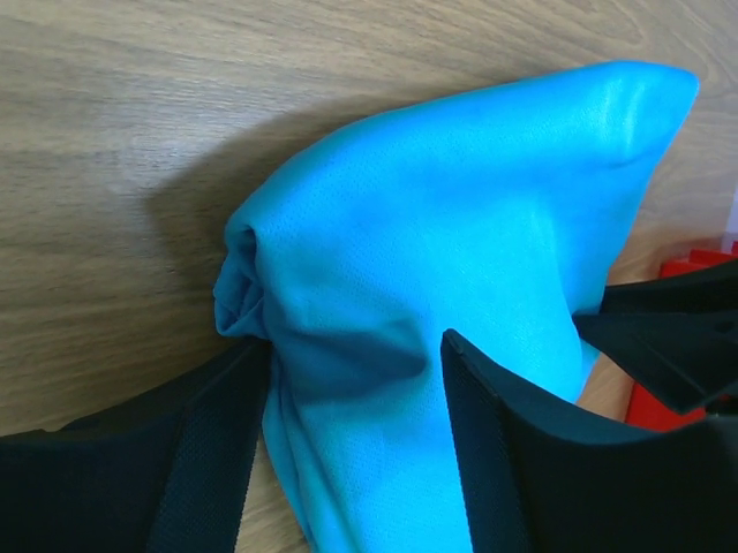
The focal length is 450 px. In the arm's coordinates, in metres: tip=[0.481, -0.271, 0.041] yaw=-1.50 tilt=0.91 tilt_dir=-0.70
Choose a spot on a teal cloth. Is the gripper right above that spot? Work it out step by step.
Teal cloth: at (473, 213)
Where the gripper would land: (352, 338)
Error right in the picture: about 0.055 m
Error up in the picture: about 0.037 m
Picture right, in the arm's axes = (cos(yaw), sin(yaw)) = (cos(-1.50), sin(-1.50)) = (0.071, -0.997)
Picture up, in the arm's axes = (-sin(yaw), cos(yaw)) = (0.997, 0.071)
Move = error right * picture right + error up * picture up = 0.055 * (0.071, -0.997) + 0.037 * (0.997, 0.071) = (0.041, -0.052) m
Target = tip + move = (0.481, -0.271) + (0.041, -0.052) = (0.522, -0.323) m
Distance to move = sqrt(0.041^2 + (-0.052)^2) = 0.066 m
Lined up (within 0.02 m)? 0.066 >= 0.02, so no
